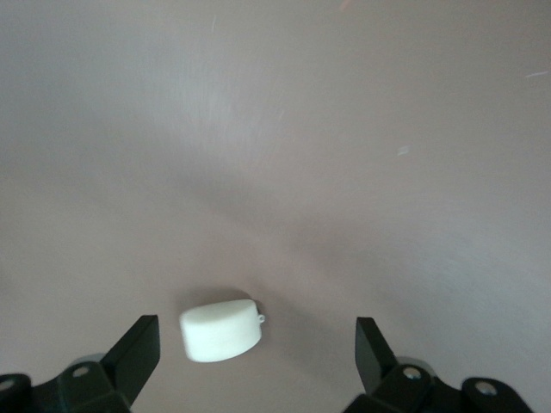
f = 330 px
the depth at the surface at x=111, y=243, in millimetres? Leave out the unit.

286

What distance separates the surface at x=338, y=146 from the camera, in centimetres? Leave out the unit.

26.5

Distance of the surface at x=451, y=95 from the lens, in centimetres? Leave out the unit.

25.6

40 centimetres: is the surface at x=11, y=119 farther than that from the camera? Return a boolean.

false

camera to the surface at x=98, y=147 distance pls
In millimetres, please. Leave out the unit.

277

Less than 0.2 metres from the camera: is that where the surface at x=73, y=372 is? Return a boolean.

true

